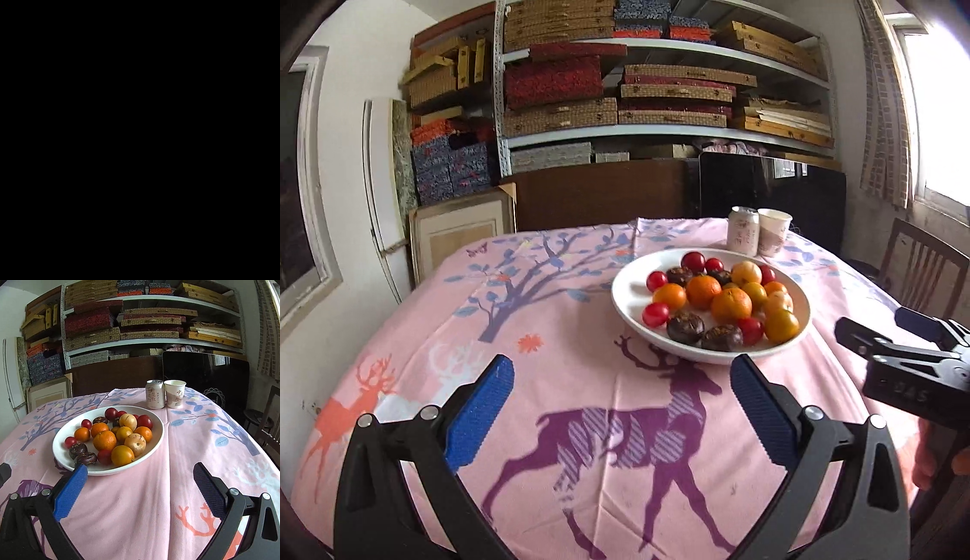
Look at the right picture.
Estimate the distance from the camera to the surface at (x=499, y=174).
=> ~1182 millimeters
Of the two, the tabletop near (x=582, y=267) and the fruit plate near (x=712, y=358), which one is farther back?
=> The tabletop
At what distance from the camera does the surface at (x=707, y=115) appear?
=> ~1049 millimeters
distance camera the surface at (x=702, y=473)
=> ~152 millimeters
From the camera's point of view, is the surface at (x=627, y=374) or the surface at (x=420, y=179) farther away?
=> The surface at (x=420, y=179)
